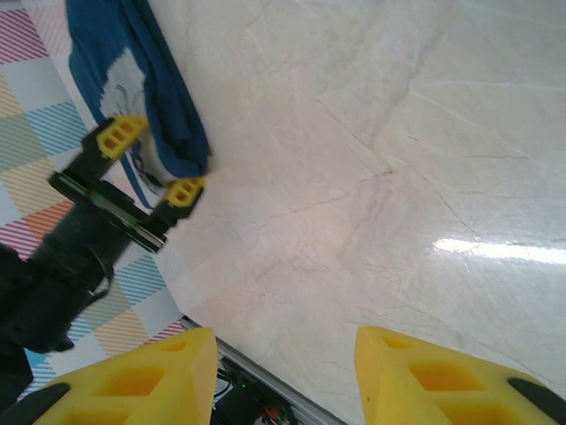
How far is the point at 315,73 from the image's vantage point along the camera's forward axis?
0.622 feet

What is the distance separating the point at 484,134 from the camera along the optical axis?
14.0 centimetres

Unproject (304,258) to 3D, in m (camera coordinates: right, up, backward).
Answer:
(0.021, -0.037, -0.283)

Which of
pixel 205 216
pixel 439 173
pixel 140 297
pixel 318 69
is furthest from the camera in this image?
pixel 140 297

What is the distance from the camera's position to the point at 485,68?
12.9cm

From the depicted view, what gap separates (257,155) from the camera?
26.6cm

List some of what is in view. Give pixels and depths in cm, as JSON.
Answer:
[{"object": "shirt", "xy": [169, 98], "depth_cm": 29.5}]

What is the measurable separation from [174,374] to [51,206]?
2.408 feet

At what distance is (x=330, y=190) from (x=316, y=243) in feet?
0.174

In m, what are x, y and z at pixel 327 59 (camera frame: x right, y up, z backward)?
(0.025, 0.080, -0.180)

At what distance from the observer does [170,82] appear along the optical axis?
0.962 feet

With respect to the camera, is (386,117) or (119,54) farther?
(119,54)

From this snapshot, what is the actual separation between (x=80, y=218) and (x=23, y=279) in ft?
0.182

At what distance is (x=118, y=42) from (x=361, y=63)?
251 millimetres

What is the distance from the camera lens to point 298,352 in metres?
0.377

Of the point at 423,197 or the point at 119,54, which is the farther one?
the point at 119,54

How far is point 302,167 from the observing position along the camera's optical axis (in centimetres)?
23.4

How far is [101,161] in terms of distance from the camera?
0.269 m
